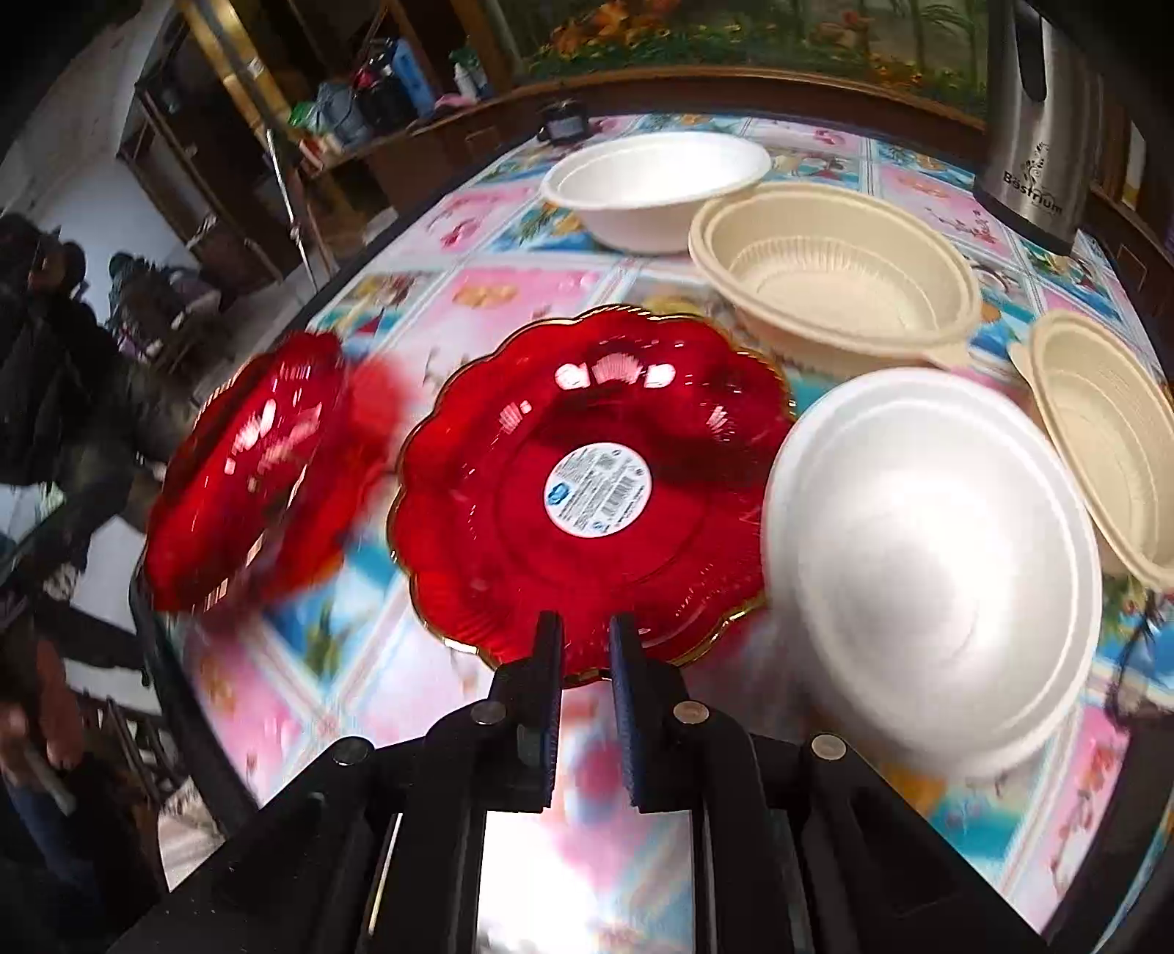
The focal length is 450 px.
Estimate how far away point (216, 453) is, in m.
0.250
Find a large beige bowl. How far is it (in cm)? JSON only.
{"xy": [837, 279], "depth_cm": 20.5}
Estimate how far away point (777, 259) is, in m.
0.216
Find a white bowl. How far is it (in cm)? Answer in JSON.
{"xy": [637, 190], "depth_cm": 27.9}
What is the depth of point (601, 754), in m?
0.136
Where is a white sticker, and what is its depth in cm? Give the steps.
Position in the image: (601, 485)
Endpoints: (559, 528), (635, 452)
Apparent span = sqrt((635 - 559)^2 + (528 - 452)^2) = 107 px
Actual span: about 4.3 cm
Depth = focal length * actual span / apparent span = 450 * 4.3 / 107 = 18.1 cm
